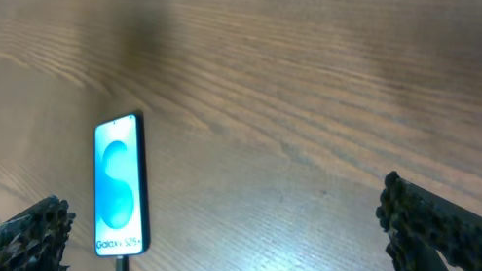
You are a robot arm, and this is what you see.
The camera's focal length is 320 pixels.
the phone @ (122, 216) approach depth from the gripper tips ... 19.6 cm
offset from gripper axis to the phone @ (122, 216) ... Left: 10.2 cm, then down: 19.8 cm
